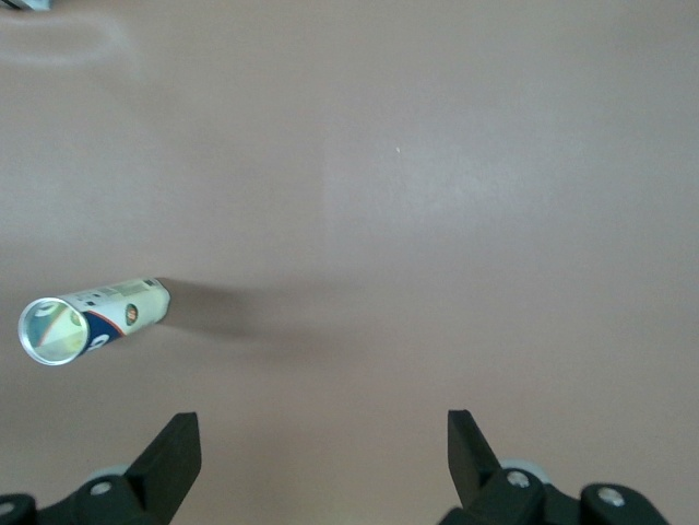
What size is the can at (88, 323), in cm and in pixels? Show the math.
True size ≈ 19.1 cm
Endpoints: (20, 337), (168, 307)
Size in pixels = √((168 - 20)² + (337 - 307)²) = 151 px
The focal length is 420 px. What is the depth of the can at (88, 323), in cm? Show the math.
Distance from the camera = focal length × true size / size in pixels = 420 × 19.1 / 151 = 53.1 cm
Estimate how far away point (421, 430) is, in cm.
66.1
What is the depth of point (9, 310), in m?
0.677
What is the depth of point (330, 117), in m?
0.624
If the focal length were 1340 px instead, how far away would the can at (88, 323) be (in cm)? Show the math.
Distance from the camera = focal length × true size / size in pixels = 1340 × 19.1 / 151 = 169.5 cm
